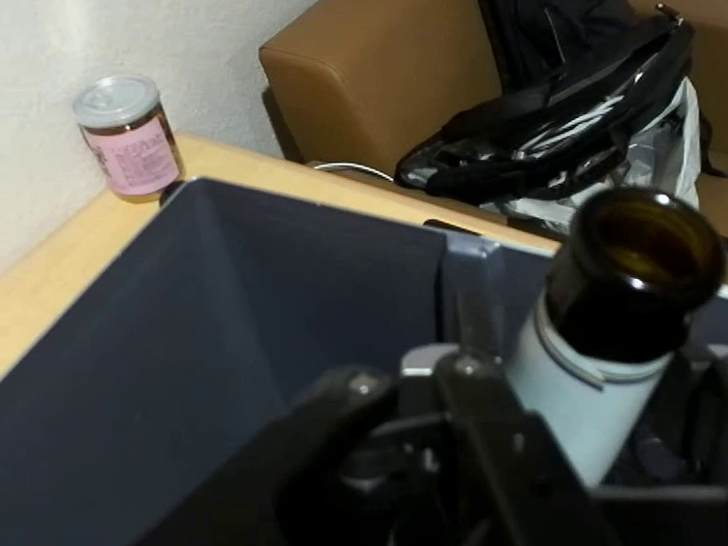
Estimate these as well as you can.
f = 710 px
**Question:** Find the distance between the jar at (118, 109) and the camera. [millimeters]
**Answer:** 722 mm

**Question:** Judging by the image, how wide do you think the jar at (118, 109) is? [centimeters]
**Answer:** 8.0 cm

